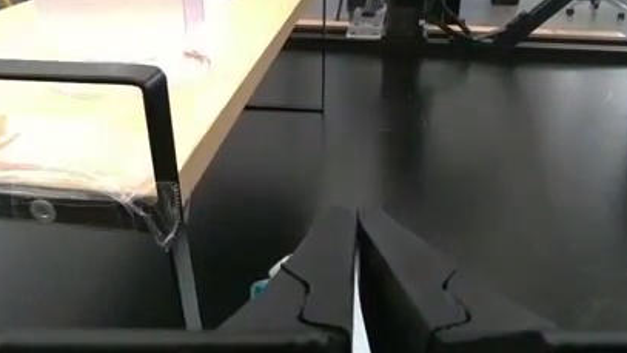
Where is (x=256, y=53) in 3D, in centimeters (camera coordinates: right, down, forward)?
(-2.8, -6.1, 24.5)

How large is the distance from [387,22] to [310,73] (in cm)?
18.0

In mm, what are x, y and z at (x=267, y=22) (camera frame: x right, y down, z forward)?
(-28, -94, 297)

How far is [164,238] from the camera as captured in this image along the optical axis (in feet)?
0.440

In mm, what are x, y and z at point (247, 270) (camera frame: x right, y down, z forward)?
(-43, 60, 326)

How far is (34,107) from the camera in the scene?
186mm

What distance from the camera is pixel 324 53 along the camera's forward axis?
0.693 m

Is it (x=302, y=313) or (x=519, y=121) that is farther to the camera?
(x=519, y=121)

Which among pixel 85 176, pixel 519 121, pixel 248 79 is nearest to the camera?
pixel 85 176

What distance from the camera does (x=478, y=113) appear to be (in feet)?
1.732

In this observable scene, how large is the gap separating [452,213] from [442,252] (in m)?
0.047

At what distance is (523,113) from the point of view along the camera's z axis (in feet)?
1.728

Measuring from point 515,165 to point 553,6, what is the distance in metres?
0.353

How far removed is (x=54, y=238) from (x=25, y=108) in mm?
198

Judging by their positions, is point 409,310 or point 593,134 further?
point 593,134

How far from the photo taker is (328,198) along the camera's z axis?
394mm

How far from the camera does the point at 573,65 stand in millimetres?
657

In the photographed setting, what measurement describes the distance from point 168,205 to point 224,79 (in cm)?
9.4

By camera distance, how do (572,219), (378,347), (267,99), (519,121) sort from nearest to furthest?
(378,347) < (572,219) < (519,121) < (267,99)

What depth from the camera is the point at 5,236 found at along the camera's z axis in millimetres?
355

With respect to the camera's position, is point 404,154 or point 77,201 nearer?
point 77,201

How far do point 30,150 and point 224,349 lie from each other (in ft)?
0.487

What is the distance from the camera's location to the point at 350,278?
0.073 meters
